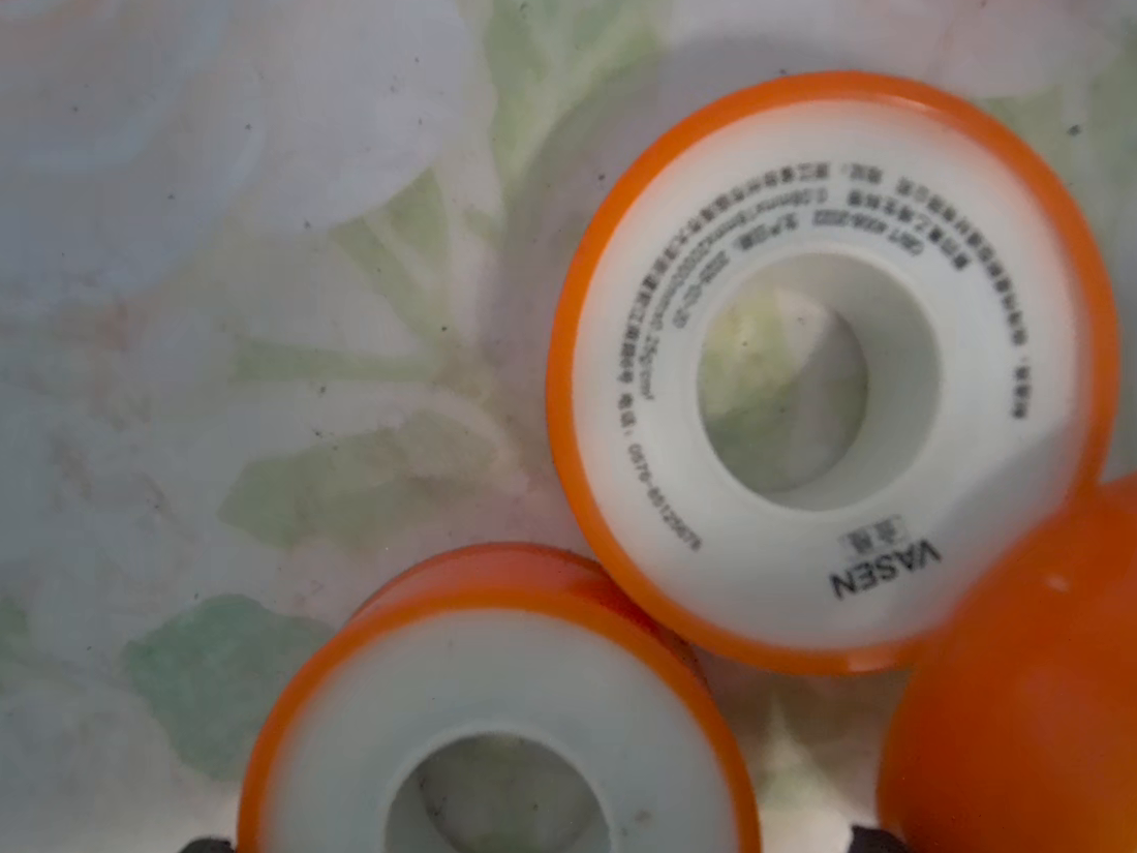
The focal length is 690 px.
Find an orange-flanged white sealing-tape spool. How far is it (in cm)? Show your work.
Position in the image: (501, 666)
Edges: (245, 785), (749, 785)
Size in pixels = 749 - 245 = 504 px
True size: about 6.6 cm
Distance from the camera = focal length * true size / size in pixels = 690 * 6.6 / 504 = 9.0 cm
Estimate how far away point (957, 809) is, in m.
0.079
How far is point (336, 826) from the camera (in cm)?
9.0
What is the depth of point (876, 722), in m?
0.110
